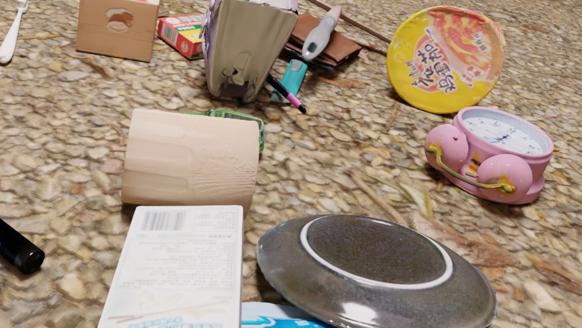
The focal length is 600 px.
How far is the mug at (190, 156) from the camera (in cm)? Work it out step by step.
Edges: (125, 155), (257, 170)
Actual size ≈ 11.5 cm
Size in pixels = √((257 - 125)² + (170 - 155)²) = 133 px
Distance = focal length × actual size / size in pixels = 600 × 11.5 / 133 = 51.9 cm
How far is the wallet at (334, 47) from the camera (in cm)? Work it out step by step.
Edges: (298, 17), (357, 54)
Actual size ≈ 9.9 cm
Size in pixels = √((357 - 298)² + (54 - 17)²) = 70 px
Distance = focal length × actual size / size in pixels = 600 × 9.9 / 70 = 84.9 cm
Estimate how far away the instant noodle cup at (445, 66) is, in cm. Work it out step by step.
Edges: (386, 59), (504, 59)
Actual size ≈ 15.6 cm
Size in pixels = 504 - 386 = 118 px
Distance = focal length × actual size / size in pixels = 600 × 15.6 / 118 = 79.3 cm
